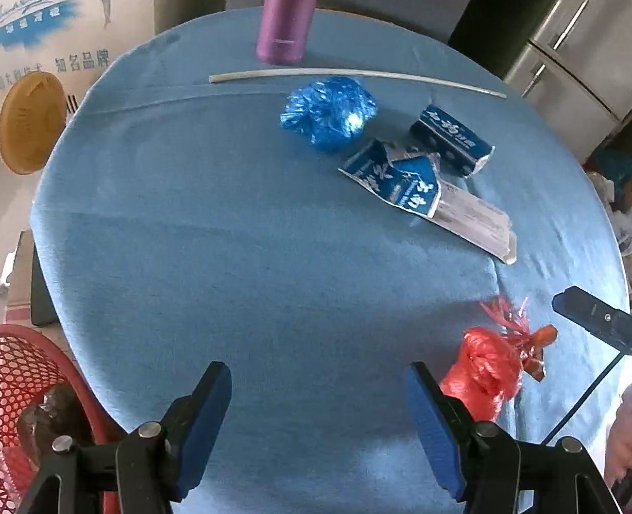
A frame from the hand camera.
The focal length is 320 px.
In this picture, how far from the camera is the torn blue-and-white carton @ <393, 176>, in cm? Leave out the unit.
27.0
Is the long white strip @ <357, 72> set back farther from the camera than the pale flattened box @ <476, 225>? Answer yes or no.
Yes
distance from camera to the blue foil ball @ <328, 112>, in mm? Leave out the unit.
239
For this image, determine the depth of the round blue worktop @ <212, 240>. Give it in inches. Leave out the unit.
8.5
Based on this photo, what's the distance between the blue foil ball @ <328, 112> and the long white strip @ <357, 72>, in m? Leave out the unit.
0.211
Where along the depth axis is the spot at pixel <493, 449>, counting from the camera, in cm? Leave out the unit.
5.9
